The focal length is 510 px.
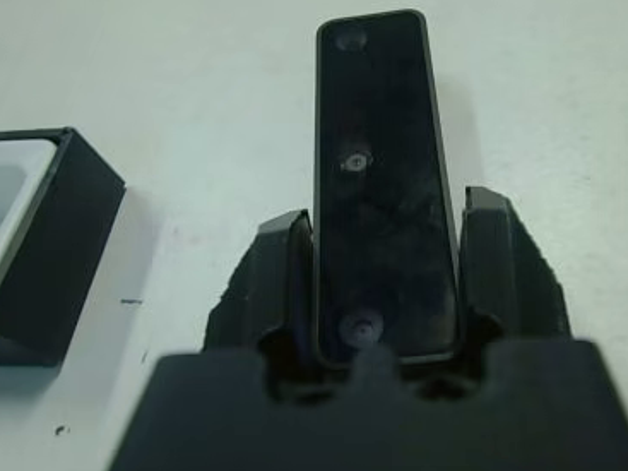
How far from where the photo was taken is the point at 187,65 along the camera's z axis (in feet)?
0.57

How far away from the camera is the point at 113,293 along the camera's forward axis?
0.454 feet

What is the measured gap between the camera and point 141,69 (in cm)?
17.9

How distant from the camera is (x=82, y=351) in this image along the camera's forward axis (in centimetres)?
13.2

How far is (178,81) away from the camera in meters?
0.17

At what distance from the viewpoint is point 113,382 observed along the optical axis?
12.7 cm

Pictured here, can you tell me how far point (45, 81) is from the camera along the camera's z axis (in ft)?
0.61

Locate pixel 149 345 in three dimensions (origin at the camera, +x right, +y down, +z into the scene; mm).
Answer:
(-39, 26, 129)

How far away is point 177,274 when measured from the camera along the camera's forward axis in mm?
137

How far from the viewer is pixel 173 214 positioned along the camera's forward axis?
0.480 ft

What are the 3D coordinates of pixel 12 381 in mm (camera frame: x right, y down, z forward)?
(-71, 35, 133)

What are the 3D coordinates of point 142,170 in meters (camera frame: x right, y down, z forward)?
(-0.049, -0.019, 0.157)
